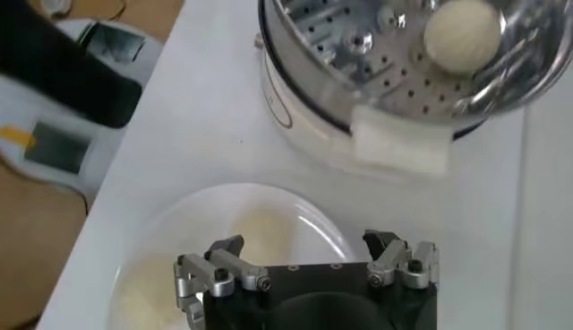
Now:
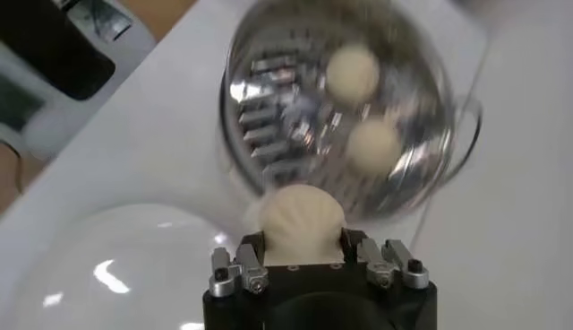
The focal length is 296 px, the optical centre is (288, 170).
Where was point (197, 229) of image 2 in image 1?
[274, 203]
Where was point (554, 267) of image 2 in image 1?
out of view
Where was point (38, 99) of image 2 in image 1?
[83, 139]
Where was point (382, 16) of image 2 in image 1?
out of view
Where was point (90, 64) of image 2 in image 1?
[118, 89]
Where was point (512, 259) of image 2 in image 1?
out of view
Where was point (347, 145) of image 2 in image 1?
[426, 43]
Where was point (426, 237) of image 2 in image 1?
[537, 151]
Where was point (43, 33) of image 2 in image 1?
[69, 70]
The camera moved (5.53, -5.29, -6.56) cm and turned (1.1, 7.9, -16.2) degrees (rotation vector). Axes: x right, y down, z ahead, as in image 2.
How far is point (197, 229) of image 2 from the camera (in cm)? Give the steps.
Same point in image 1: (274, 203)
Lens distortion: small
With the camera's turn undone = (274, 203) rotated by (-1.1, -7.9, 16.2) degrees = (223, 198)
Parallax in y = 198 − 229 = -31 px
Pixels from centre = 198 − 170 = 28 px
Depth = (focal length × move down − pixels from centre × move ahead) ÷ parallax = (296 × (-5.29) − 28 × (-6.56)) ÷ (-31) = (-1565.84 − (-183.68)) ÷ (-31) = -1382.16 ÷ (-31) = 44.6 cm
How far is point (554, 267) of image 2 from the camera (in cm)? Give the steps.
Same point in image 1: out of view, so can't triangulate
Depth ≈ 72.6 cm
